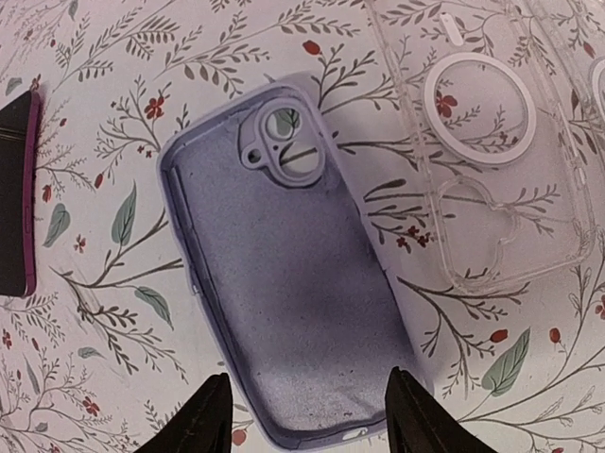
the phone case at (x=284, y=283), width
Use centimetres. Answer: 7.7cm
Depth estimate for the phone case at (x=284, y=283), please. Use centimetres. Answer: 13.1cm
